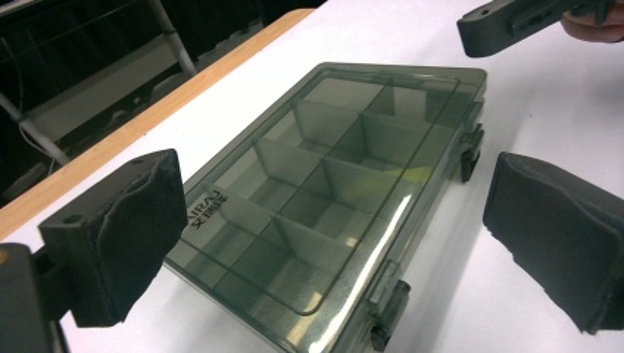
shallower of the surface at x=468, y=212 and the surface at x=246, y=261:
the surface at x=246, y=261
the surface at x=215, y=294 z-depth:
5.4 inches
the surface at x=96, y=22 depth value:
61.4 inches
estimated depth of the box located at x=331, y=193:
8.3 inches
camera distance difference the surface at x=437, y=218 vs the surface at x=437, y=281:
1.1 inches
